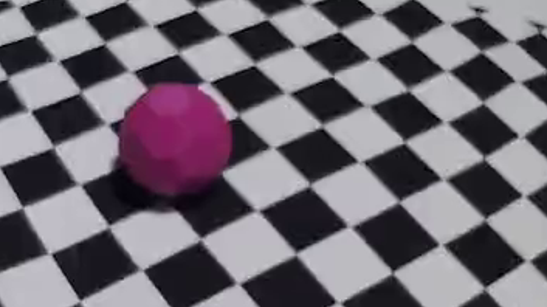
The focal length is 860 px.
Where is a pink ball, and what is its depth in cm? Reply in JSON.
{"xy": [175, 140], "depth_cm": 24.0}
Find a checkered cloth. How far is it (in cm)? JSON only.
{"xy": [22, 290], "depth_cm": 24.0}
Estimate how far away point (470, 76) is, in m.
0.30
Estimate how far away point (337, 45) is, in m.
0.31
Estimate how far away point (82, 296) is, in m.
0.24
